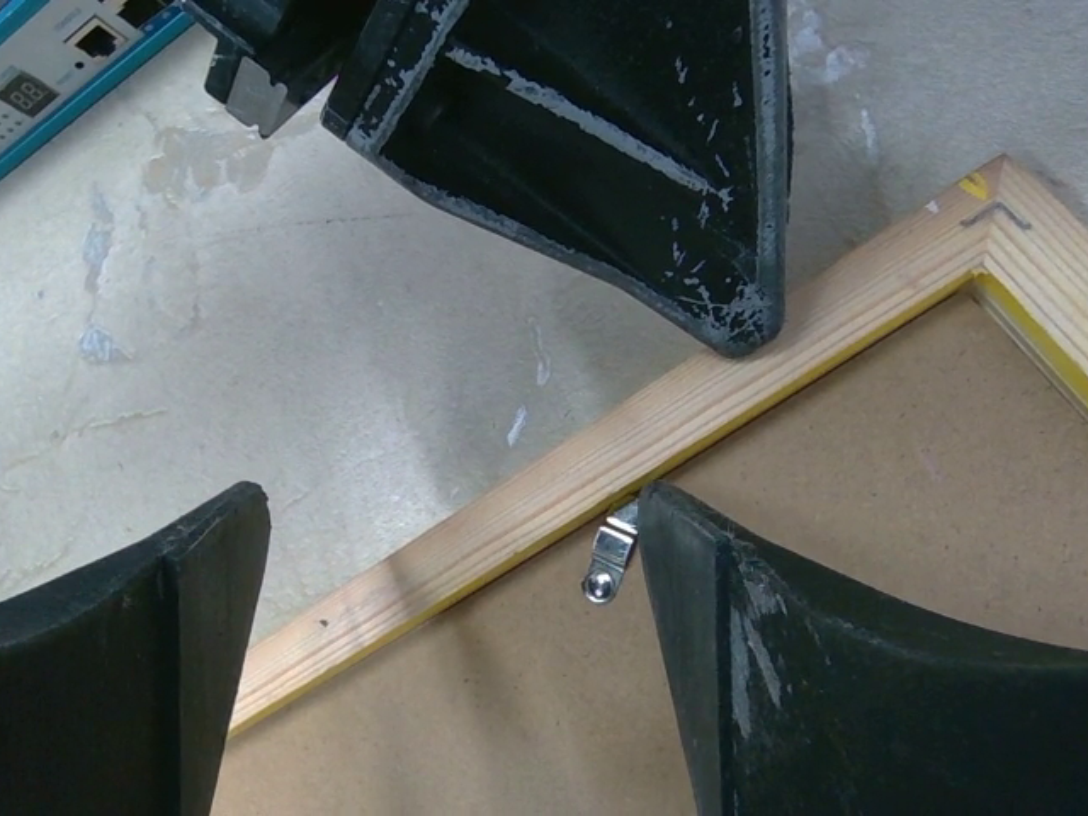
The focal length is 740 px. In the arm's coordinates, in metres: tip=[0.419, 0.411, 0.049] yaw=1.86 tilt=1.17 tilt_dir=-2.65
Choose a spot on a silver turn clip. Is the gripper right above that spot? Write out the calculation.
Silver turn clip: at (614, 543)
Going straight down, the gripper lands at: (483, 503)
Error right in the picture ≈ 0.027 m
Error up in the picture ≈ -0.009 m
Picture right, in the arm's axes = (cos(yaw), sin(yaw)) = (cos(1.86), sin(1.86)) = (-0.285, 0.958)
Picture up, in the arm's axes = (-sin(yaw), cos(yaw)) = (-0.958, -0.285)
Move = error right × picture right + error up × picture up = 0.027 × (-0.285, 0.958) + (-0.009) × (-0.958, -0.285) = (0.001, 0.028) m
New position = tip + move = (0.419, 0.411) + (0.001, 0.028) = (0.420, 0.439) m
Distance to move = √(0.001² + 0.028²) = 0.028 m
Lined up (within 0.02 m)? 0.028 ≥ 0.02, so no
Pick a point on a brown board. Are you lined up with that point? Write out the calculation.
Brown board: at (930, 475)
Going straight down, the gripper lands at: (483, 503)
Error right in the picture ≈ 0.086 m
Error up in the picture ≈ 0.002 m
Picture right, in the arm's axes = (cos(yaw), sin(yaw)) = (cos(1.86), sin(1.86)) = (-0.285, 0.958)
Picture up, in the arm's axes = (-sin(yaw), cos(yaw)) = (-0.958, -0.285)
Move = error right × picture right + error up × picture up = 0.086 × (-0.285, 0.958) + 0.002 × (-0.958, -0.285) = (-0.026, 0.082) m
New position = tip + move = (0.419, 0.411) + (-0.026, 0.082) = (0.393, 0.493) m
Distance to move = √((-0.026)² + 0.082²) = 0.086 m
Lined up (within 0.02 m)? 0.086 ≥ 0.02, so no
